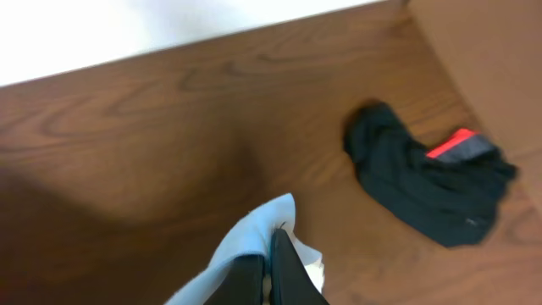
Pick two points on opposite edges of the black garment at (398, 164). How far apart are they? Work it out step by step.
Actual span ≈ 29.2 cm
Opposite edges: (344, 141), (496, 207)
Apparent span = √((496 − 344)² + (207 − 141)²) = 166 px
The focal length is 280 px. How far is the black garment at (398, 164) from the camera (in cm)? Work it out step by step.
Depth = focal length × actual span / apparent span = 280 × 29.2 / 166 = 49.3 cm
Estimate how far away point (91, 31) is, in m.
0.439
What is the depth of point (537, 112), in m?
0.472
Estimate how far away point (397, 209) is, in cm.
47.5
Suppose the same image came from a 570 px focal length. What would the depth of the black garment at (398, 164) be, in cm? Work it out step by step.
Depth = focal length × actual span / apparent span = 570 × 29.2 / 166 = 100.3 cm
